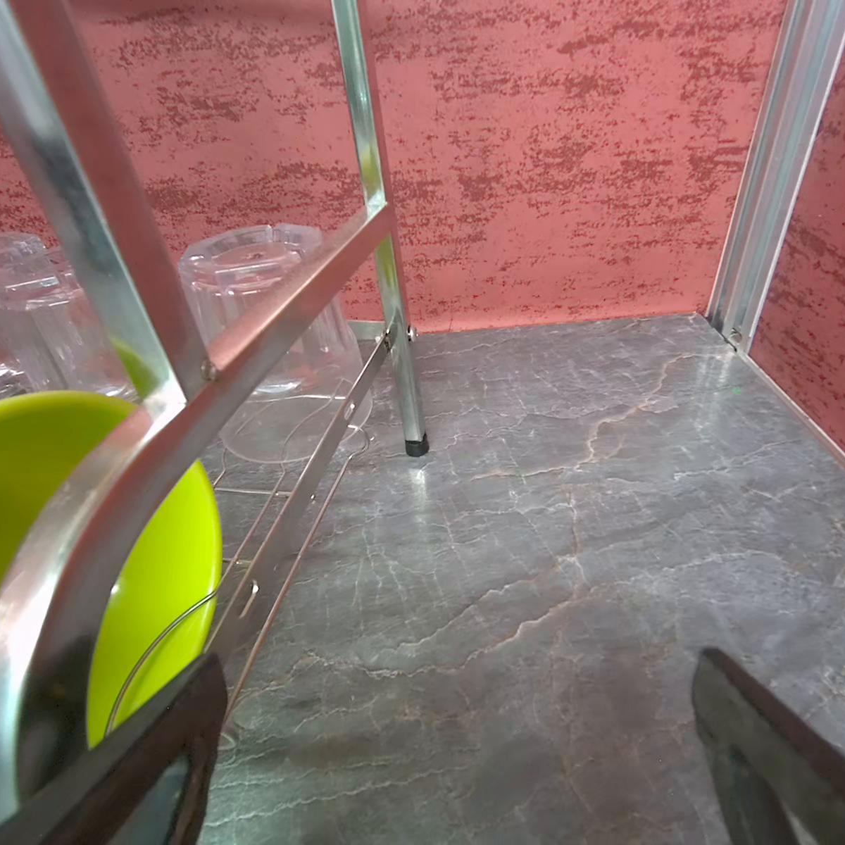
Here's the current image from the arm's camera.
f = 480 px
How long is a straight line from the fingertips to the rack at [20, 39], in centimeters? I estimate 12 centimeters.
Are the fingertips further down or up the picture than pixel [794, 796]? The fingertips are further up in the picture.
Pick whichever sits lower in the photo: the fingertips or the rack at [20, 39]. The fingertips are lower in the photo.
